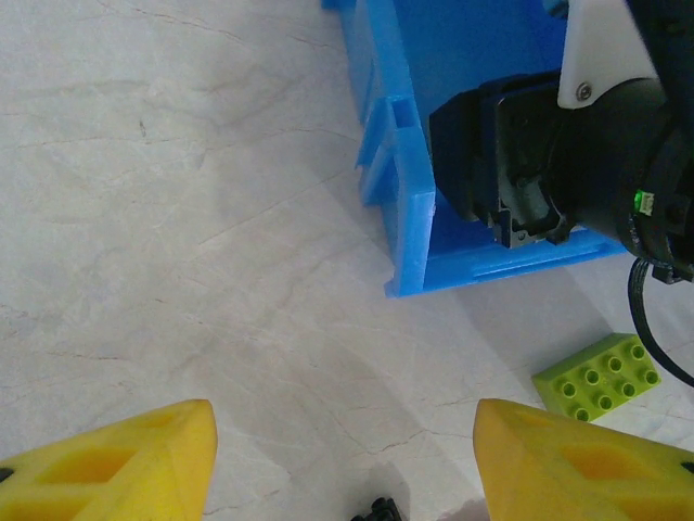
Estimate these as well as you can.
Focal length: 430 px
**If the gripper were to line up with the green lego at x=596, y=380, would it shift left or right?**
right

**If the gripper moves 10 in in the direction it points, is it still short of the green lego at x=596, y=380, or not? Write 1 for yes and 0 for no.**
0

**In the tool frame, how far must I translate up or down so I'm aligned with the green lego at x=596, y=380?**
3.7 in down

